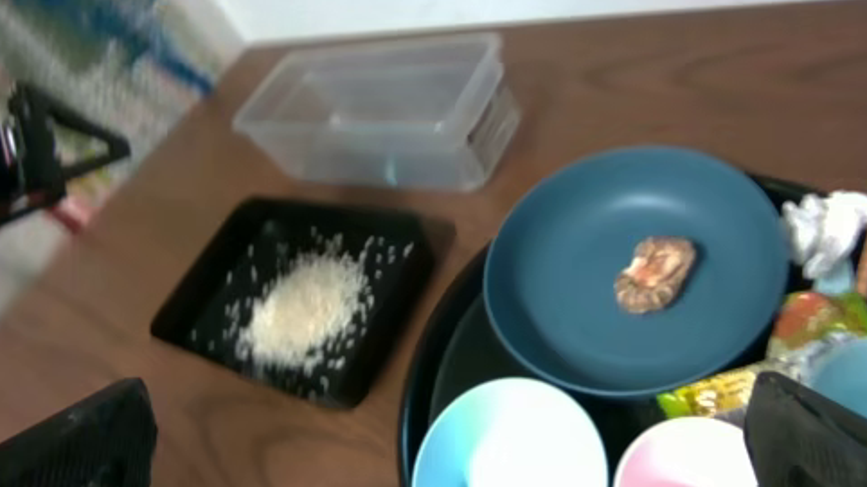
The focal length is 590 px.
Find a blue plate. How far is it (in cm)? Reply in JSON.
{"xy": [632, 194], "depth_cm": 46.7}
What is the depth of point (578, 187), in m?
0.475
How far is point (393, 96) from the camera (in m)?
0.693
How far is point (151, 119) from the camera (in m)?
0.978
